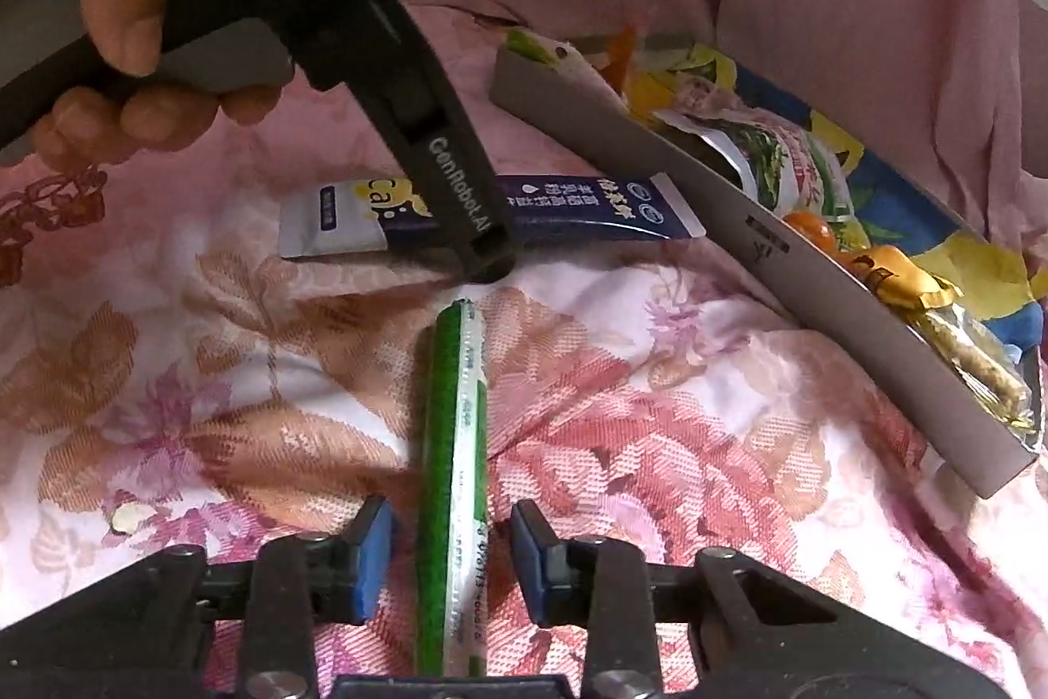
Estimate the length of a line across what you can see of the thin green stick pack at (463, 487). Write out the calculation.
Real size: about 1.7 cm
Opposite edges: (423, 487), (487, 488)
Size in pixels = sqrt((487 - 423)^2 + (488 - 487)^2) = 64 px
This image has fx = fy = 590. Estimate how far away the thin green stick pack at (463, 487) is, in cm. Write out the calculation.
Depth = focal length * real size / size in pixels = 590 * 1.7 / 64 = 15.7 cm
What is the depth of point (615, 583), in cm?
8.3
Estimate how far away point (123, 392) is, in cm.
16.1
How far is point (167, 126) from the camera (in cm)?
13.4
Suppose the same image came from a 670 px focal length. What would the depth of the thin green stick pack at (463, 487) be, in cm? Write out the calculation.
Depth = focal length * real size / size in pixels = 670 * 1.7 / 64 = 17.8 cm
